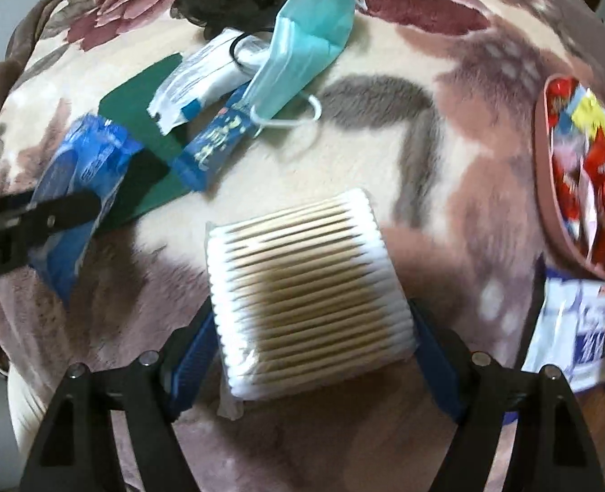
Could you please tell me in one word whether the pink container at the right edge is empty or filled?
Filled

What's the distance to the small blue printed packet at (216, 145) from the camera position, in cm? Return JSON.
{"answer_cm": 14.4}

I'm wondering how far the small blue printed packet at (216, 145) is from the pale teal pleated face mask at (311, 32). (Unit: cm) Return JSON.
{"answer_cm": 9.7}

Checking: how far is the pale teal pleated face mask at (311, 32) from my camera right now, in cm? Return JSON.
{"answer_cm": 14.1}

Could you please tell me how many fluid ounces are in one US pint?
16 US fluid ounces

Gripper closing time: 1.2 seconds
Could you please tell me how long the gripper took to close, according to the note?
According to the note, the gripper took 1.2 seconds to close.

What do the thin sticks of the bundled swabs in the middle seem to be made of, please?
They seem to be made of wood.

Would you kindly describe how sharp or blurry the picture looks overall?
Slightly soft and grainy

